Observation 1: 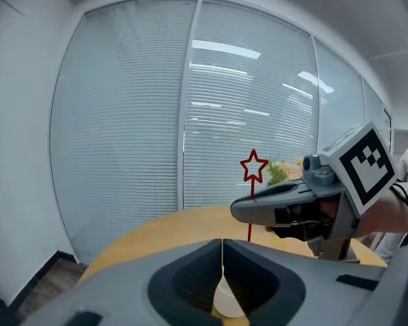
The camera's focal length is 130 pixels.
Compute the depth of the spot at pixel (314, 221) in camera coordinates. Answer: 95 mm
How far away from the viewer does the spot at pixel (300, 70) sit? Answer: 760 mm
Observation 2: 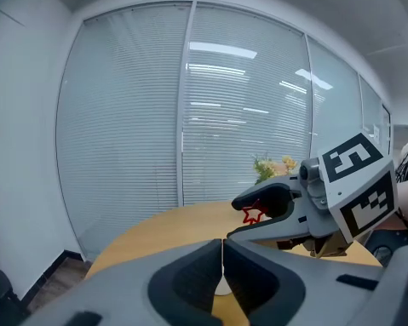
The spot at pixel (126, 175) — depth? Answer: 848 mm
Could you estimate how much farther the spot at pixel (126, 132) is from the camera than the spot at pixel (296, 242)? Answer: 712 mm
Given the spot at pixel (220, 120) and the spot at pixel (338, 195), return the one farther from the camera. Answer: The spot at pixel (220, 120)
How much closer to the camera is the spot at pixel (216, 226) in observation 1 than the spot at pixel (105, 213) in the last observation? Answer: 395 mm
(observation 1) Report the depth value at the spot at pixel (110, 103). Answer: 721 mm
